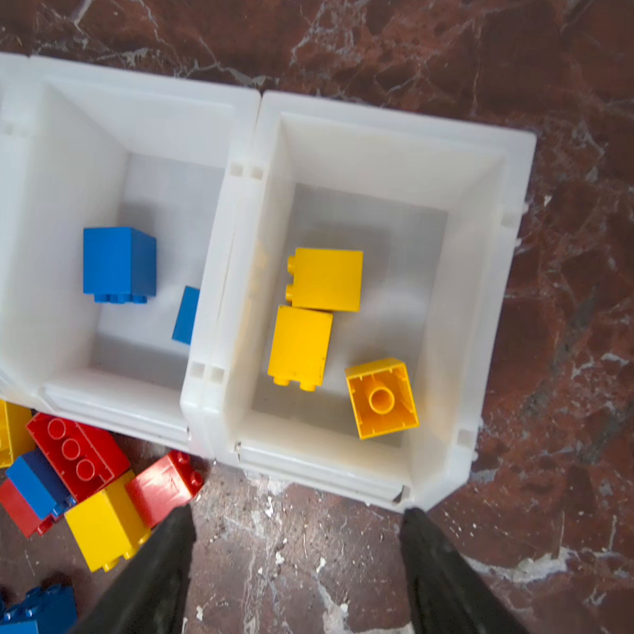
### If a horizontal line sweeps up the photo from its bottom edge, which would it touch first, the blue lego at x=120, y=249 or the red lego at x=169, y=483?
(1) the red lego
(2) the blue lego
1

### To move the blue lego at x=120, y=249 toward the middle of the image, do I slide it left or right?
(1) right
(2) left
1

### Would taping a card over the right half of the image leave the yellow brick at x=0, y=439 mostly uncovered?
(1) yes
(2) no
1

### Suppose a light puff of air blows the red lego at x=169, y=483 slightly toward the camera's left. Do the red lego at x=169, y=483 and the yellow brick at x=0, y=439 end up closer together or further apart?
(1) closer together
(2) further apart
1

